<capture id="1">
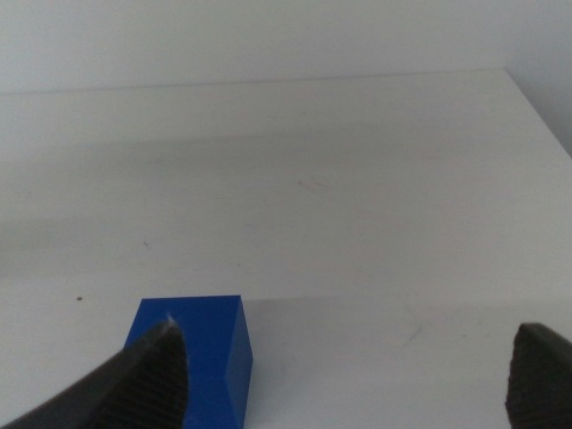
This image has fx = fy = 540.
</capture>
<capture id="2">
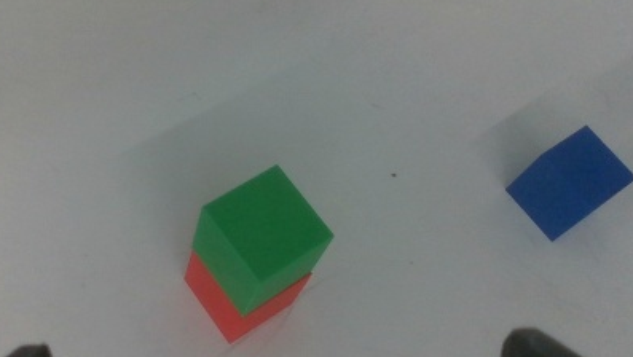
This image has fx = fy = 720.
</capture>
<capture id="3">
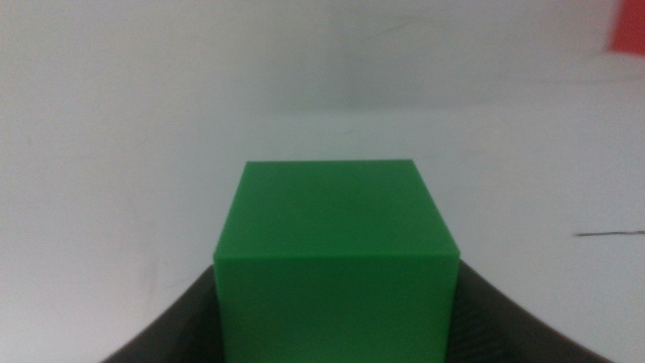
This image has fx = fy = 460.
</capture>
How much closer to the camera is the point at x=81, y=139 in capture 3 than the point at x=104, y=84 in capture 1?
456 millimeters
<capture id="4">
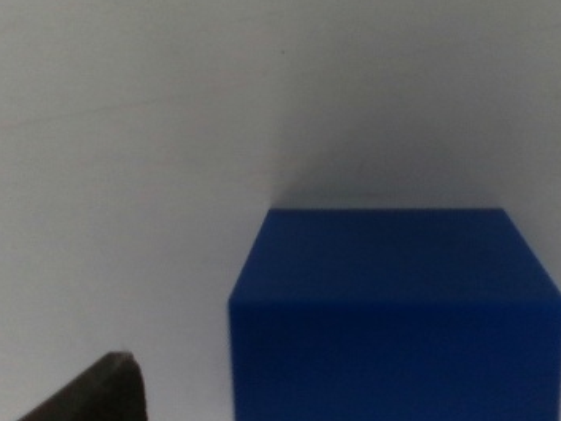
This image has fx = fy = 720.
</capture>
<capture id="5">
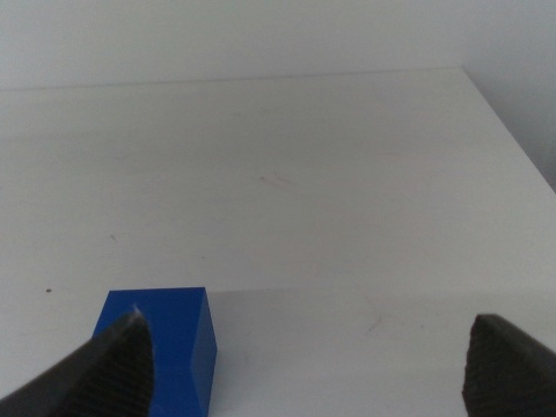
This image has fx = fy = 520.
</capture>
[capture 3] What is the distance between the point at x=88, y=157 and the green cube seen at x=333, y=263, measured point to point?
135 millimeters
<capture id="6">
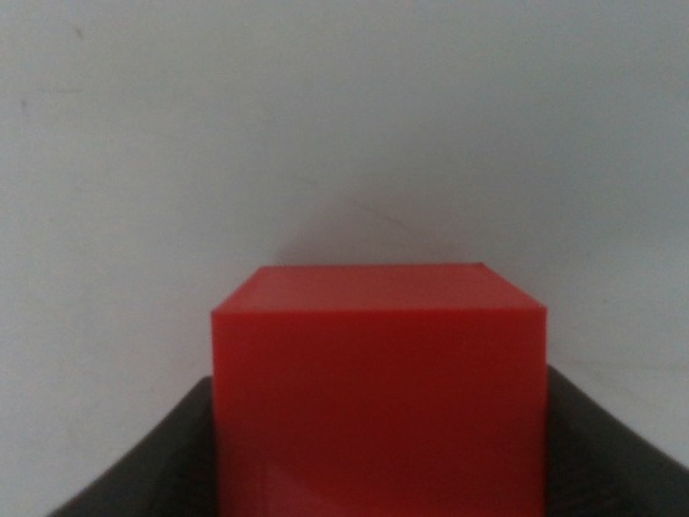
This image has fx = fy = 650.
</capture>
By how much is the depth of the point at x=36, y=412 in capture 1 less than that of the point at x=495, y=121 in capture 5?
435 millimeters
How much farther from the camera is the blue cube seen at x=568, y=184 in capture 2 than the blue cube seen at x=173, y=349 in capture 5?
255 millimeters
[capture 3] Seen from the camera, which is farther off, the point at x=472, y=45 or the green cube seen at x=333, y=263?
the point at x=472, y=45
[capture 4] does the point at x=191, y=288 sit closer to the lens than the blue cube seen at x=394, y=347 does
nope
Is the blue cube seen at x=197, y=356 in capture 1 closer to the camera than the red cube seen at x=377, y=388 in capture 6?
nope
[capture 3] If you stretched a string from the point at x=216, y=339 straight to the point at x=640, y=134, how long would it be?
199 millimeters
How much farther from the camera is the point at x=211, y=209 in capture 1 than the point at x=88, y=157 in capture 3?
252 millimeters
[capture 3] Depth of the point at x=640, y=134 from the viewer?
201 millimeters
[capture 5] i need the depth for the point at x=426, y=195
425 millimeters
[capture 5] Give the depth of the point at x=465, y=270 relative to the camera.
356 millimeters
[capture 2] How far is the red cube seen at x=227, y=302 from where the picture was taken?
400 millimeters
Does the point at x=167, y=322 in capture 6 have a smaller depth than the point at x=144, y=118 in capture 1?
yep
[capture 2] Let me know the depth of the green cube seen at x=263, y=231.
353 millimeters
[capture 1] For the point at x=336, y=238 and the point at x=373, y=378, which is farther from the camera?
the point at x=336, y=238
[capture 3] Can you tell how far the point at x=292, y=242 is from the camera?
101 millimeters
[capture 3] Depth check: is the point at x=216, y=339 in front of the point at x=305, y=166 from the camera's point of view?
yep
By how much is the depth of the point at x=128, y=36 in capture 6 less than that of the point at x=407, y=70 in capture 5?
472 millimeters
